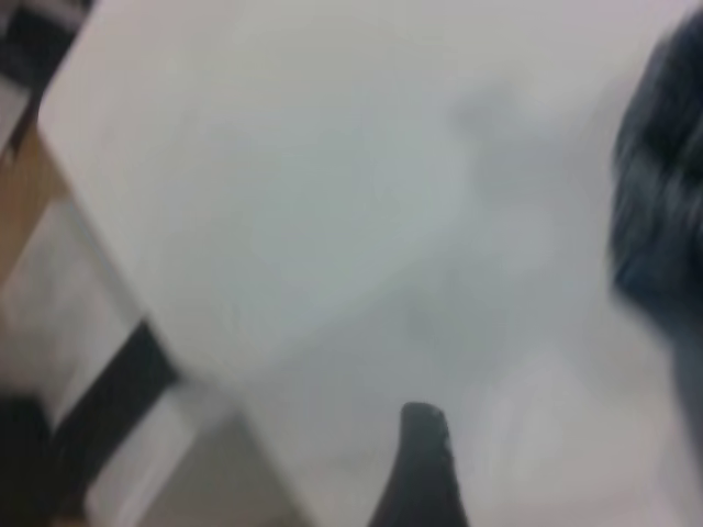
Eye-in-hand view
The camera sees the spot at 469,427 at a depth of 36cm.
